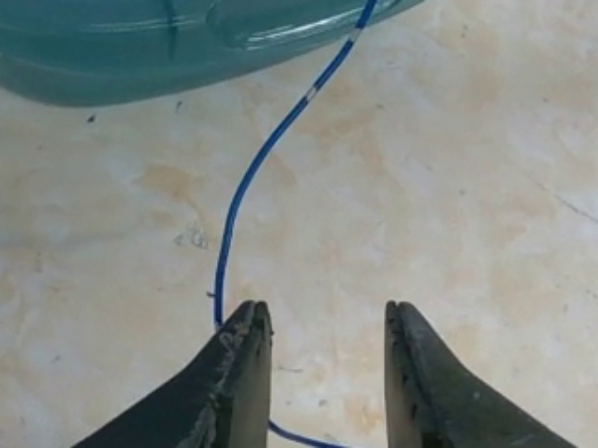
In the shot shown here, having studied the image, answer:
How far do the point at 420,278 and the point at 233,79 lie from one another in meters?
0.112

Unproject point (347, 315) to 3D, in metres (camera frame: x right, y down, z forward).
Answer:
(0.018, 0.034, 0.298)

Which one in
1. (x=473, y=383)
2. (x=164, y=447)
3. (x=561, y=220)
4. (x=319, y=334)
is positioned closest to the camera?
(x=164, y=447)

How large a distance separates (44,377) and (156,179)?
0.275ft

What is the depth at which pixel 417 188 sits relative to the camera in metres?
0.331

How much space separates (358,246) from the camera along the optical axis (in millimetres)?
312

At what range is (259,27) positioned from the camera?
25.2 cm

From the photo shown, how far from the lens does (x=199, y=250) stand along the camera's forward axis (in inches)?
11.71

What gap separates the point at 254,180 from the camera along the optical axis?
316 millimetres

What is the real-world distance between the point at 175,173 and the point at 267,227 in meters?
0.041

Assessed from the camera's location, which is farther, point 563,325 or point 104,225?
point 563,325

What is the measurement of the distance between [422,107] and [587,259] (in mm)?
95

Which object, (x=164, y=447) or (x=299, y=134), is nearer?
(x=164, y=447)

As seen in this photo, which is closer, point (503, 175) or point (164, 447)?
point (164, 447)

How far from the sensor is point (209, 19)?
241 mm

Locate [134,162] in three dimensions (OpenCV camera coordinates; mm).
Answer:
(-62, -23, 308)

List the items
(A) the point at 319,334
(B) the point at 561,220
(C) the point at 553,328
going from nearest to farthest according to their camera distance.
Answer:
(A) the point at 319,334 < (C) the point at 553,328 < (B) the point at 561,220

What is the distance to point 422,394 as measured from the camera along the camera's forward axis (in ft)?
0.332

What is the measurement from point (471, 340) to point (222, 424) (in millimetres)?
226

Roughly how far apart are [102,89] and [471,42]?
174 millimetres

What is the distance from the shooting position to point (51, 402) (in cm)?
26.2

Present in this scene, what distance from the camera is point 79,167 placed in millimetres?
302

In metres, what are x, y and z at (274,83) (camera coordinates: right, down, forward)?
(-0.010, -0.059, 0.339)
